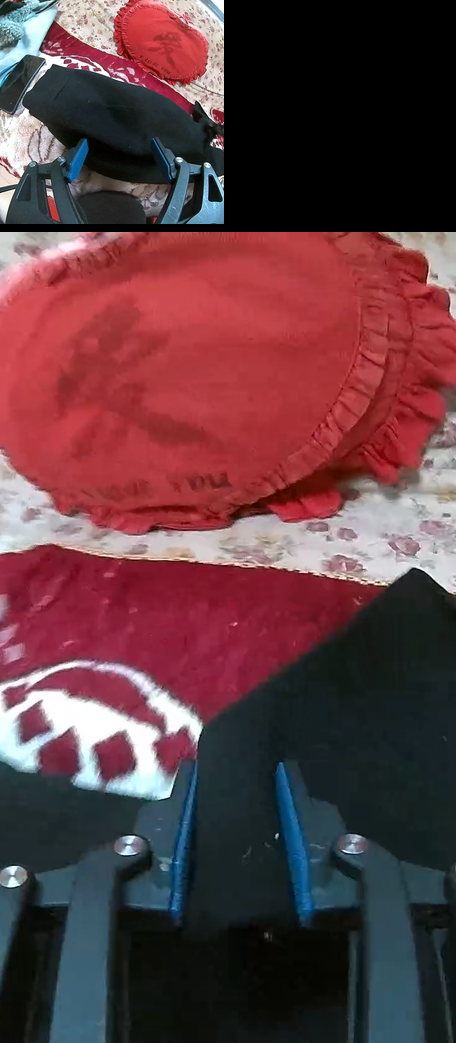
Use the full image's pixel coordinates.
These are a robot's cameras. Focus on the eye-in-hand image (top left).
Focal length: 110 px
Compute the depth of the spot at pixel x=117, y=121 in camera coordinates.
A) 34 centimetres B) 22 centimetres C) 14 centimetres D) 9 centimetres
C
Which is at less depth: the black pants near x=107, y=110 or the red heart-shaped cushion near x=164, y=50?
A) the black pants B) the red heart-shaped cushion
A
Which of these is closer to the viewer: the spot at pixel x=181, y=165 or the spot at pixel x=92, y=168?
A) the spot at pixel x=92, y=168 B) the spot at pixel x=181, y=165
B
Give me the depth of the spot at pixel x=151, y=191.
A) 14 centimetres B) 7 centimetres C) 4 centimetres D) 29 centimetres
A
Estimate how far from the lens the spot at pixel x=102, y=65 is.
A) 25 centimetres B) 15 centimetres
A
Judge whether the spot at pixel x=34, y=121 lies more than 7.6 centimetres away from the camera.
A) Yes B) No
A
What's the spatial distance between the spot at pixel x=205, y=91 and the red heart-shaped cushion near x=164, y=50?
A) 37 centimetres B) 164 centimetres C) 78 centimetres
A
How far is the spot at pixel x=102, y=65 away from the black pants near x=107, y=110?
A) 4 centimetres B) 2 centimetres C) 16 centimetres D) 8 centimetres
C
